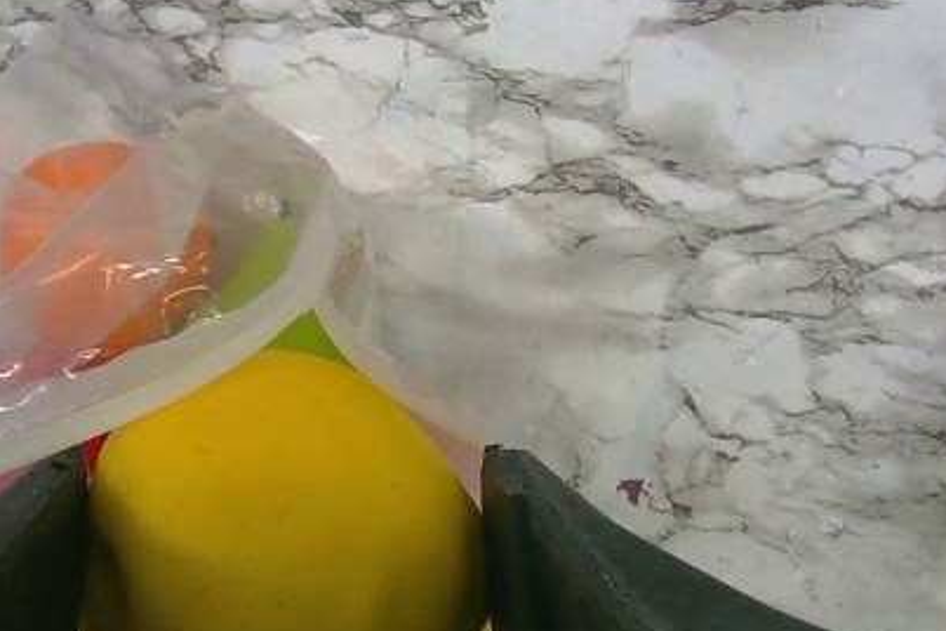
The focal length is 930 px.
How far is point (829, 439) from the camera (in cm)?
29.3
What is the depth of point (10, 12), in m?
0.365
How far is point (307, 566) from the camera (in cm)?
12.3
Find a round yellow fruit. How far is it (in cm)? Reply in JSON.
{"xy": [283, 594], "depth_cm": 12.1}
